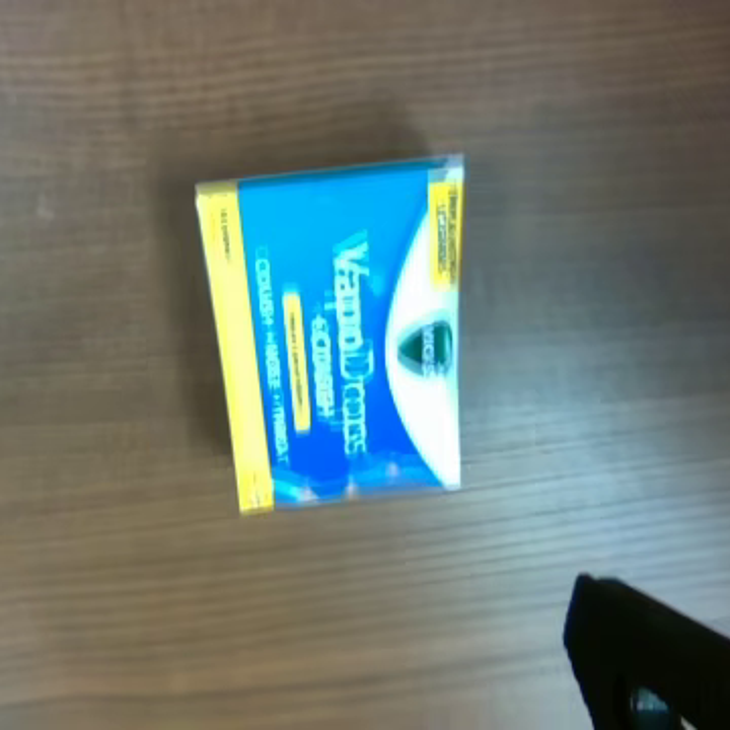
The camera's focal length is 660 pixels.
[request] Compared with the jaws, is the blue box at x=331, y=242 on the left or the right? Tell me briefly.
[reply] The answer is right.
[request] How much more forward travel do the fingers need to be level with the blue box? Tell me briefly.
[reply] Estimated 12.2 centimetres.
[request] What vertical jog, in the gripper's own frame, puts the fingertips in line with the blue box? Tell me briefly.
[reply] Moving 2.2 centimetres up aligns it.
